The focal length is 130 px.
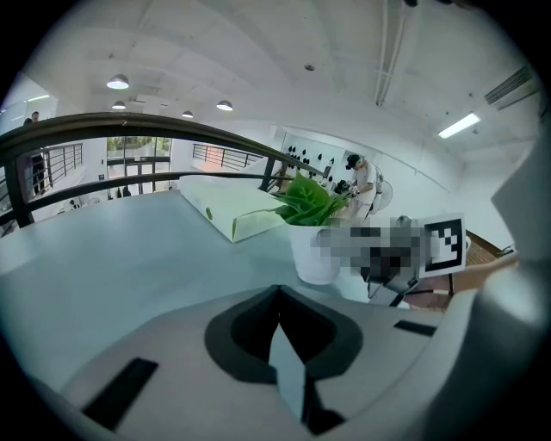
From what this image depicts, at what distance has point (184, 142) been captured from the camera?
16.900 feet

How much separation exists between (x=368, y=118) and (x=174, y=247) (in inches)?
167.57

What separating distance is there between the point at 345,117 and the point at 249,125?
3.343 meters

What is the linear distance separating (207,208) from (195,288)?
0.589 ft

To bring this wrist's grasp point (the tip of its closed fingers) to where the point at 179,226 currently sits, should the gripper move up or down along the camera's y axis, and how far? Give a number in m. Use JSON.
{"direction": "up", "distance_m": 0.040}

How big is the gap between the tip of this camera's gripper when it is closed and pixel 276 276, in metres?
0.107

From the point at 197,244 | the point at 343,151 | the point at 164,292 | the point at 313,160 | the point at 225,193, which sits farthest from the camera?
the point at 313,160

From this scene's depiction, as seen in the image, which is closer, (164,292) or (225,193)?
(164,292)

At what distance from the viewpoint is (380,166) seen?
2629mm

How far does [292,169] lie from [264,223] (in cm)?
555.1

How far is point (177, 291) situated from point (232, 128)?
19.917 ft

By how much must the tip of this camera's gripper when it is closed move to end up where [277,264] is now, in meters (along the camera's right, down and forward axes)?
(-0.005, 0.029, 0.124)

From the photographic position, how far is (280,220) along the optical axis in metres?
0.367

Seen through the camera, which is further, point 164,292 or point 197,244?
point 197,244

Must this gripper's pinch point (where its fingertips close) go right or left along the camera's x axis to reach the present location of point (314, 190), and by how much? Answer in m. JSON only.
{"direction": "right", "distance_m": 0.060}

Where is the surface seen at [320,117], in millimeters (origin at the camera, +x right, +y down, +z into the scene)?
(1230, -2847, 2895)

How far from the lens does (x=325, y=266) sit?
185mm

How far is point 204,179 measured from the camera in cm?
40.3

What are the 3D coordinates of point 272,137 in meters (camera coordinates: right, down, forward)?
(-0.118, -2.897, 4.022)

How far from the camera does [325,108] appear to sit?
2.741 metres

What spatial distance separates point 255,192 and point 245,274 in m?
0.280

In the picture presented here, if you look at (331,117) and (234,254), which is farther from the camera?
(331,117)

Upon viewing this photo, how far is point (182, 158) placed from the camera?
548.2 cm

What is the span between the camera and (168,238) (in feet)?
0.666

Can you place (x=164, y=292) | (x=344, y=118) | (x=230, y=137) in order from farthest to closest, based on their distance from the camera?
(x=344, y=118), (x=230, y=137), (x=164, y=292)

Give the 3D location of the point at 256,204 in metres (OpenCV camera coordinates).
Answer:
(-0.046, -0.040, 0.310)

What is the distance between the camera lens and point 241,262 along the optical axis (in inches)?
8.44
